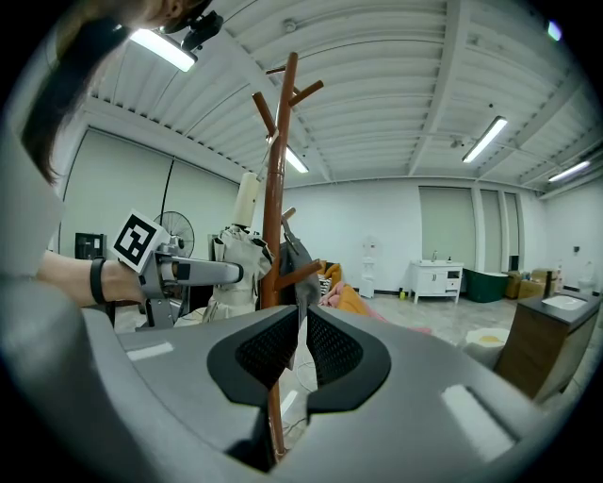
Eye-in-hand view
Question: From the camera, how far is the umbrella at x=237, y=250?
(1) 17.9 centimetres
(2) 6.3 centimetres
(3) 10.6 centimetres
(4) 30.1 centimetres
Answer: (1) 17.9 centimetres

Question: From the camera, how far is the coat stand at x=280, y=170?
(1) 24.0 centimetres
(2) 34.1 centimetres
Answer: (1) 24.0 centimetres

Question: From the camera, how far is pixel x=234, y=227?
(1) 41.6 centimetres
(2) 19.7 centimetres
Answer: (2) 19.7 centimetres

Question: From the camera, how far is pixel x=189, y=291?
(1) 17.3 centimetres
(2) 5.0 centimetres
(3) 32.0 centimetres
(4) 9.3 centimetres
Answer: (1) 17.3 centimetres

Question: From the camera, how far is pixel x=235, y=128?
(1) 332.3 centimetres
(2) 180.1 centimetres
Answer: (2) 180.1 centimetres

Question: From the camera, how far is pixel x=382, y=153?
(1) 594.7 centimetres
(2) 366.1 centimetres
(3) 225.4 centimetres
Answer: (3) 225.4 centimetres

